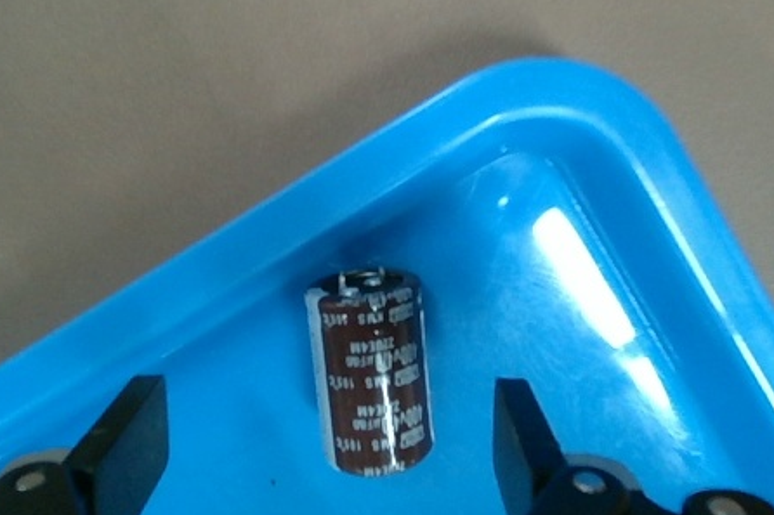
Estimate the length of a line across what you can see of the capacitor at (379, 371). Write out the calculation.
Real size ≈ 2.8 cm
Edges: (317, 379), (426, 366)
Size in the image = sqrt((426 - 317)^2 + (379 - 366)^2) = 110 px
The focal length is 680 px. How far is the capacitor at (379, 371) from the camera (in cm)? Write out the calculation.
Distance = focal length * real size / size in the image = 680 * 2.8 / 110 = 17.3 cm
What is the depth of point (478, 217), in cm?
18.7
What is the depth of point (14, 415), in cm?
16.6
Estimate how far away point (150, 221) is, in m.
0.192
